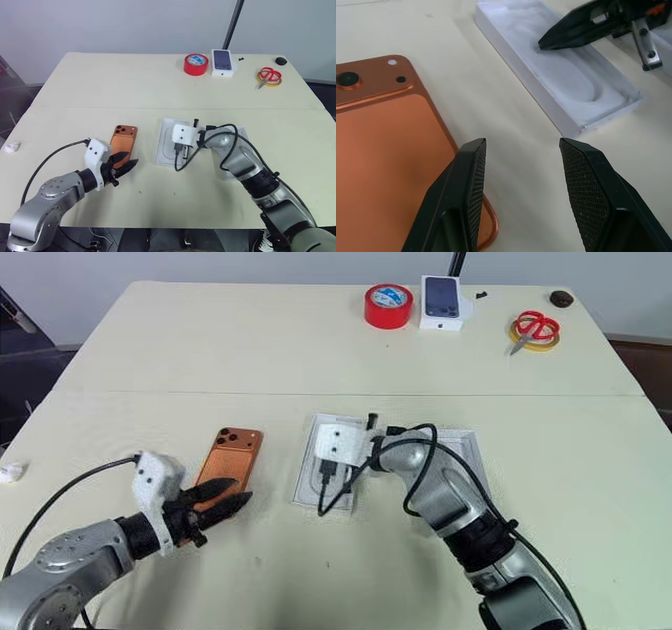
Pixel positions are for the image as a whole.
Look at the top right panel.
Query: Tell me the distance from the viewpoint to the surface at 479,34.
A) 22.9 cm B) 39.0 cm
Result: A) 22.9 cm
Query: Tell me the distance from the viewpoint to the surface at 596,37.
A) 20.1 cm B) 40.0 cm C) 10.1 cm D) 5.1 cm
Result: A) 20.1 cm
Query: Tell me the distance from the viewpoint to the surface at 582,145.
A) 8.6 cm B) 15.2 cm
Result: A) 8.6 cm
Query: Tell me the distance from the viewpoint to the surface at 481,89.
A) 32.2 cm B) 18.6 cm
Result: B) 18.6 cm
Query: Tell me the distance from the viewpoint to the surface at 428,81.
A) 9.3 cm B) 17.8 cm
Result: B) 17.8 cm
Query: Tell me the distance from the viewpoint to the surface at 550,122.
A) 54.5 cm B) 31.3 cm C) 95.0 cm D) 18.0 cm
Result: D) 18.0 cm
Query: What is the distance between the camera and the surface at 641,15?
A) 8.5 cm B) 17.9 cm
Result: B) 17.9 cm
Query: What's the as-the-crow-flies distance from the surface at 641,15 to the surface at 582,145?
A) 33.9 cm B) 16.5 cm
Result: B) 16.5 cm
